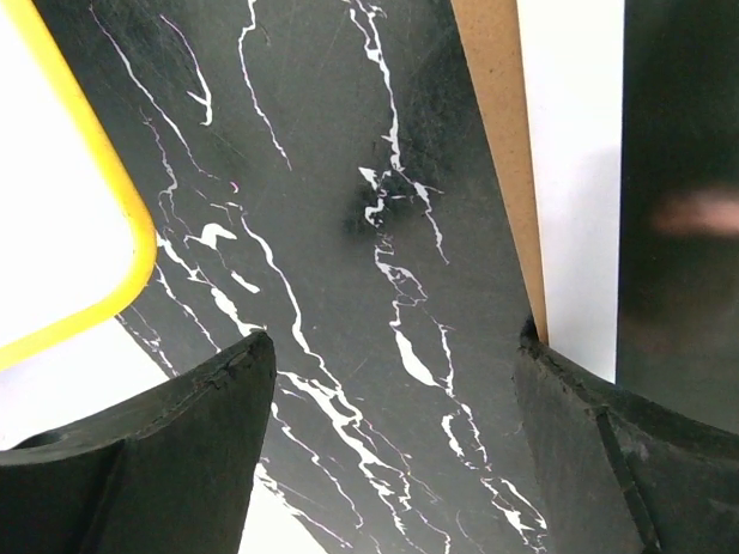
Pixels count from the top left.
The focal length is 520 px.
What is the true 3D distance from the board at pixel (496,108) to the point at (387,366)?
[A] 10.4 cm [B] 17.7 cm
A
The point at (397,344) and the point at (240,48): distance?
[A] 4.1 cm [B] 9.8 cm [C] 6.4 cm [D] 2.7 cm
B
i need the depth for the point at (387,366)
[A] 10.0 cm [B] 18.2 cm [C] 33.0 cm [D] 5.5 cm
B
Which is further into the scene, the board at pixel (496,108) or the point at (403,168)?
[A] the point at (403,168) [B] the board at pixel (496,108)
A
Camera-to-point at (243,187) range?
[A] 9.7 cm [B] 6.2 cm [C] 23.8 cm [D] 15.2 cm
D
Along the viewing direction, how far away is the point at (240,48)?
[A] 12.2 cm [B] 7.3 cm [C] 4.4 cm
A
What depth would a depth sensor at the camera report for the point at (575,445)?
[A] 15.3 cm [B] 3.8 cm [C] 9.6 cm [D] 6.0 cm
C
